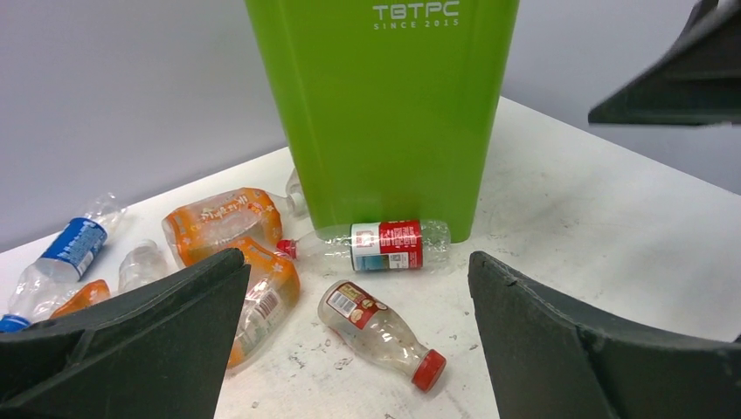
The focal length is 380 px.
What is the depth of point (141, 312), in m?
0.08
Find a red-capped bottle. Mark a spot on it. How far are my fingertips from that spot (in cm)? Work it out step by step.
Where the fingertips would meet: pixel (355, 257), depth: about 14.9 cm
Red-capped bottle: pixel (366, 323), depth: about 40.2 cm
Forward = object depth - fingertip depth = 40.2 - 14.9 = 25.3 cm
Right of the fingertips: about 0.3 cm
Down from the fingertips: about 9.9 cm
Total distance = sqrt(forward^2 + right^2 + down^2) = sqrt(25.3^2 + 0.3^2 + 9.9^2) = 27.2 cm
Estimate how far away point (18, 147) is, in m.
0.55
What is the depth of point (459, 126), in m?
0.41
